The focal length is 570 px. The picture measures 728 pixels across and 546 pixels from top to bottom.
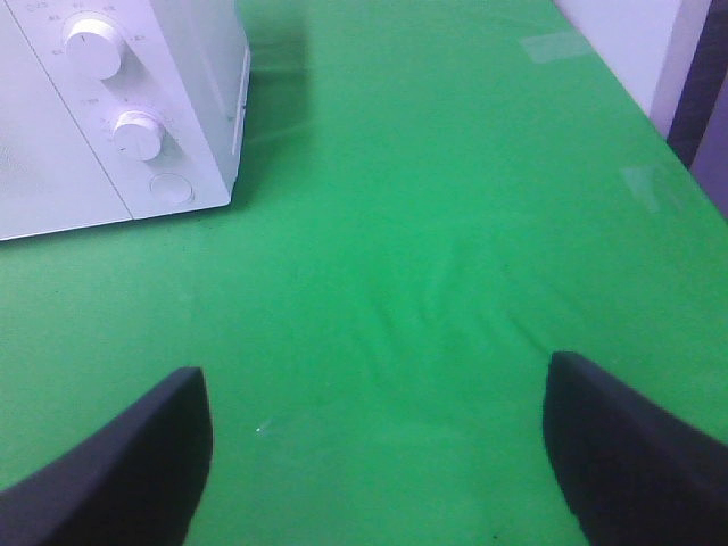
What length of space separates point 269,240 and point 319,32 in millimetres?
376

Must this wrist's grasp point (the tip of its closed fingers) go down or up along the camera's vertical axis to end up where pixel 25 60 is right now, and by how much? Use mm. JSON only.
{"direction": "up", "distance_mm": 167}

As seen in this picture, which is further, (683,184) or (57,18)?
(683,184)

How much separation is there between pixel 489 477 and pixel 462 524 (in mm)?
34

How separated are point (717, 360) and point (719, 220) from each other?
144mm

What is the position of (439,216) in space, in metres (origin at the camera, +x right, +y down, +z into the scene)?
(0.068, -0.033, 0.515)

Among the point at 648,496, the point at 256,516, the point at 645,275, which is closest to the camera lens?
the point at 648,496

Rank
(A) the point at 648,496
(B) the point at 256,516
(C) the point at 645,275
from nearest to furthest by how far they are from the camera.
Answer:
(A) the point at 648,496 < (B) the point at 256,516 < (C) the point at 645,275

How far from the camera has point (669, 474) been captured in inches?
3.16

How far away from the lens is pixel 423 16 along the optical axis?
76.4cm

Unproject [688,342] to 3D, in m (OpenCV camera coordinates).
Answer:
(0.232, 0.064, 0.410)

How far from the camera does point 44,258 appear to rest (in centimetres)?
51.9

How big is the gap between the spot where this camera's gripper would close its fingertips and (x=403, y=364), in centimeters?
29.8

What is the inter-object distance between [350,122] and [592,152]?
24.8 centimetres

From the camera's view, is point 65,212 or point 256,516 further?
point 65,212

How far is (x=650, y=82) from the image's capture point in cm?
52.6

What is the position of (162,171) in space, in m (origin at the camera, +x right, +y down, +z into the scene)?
(-0.172, -0.069, 0.486)

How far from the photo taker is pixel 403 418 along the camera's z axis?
38.6 centimetres

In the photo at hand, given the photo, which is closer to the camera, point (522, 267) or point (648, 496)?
point (648, 496)

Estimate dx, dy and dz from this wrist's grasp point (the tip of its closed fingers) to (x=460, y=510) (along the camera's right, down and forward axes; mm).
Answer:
(57, 123, 223)

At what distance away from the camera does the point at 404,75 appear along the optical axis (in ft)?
2.205

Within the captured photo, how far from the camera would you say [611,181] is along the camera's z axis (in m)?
0.528

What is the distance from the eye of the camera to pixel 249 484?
0.367 m

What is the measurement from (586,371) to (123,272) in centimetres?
46.4

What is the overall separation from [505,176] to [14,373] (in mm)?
447

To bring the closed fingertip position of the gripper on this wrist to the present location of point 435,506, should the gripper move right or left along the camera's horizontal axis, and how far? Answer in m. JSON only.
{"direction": "right", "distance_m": 0.042}

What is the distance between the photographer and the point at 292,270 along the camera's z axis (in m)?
0.485
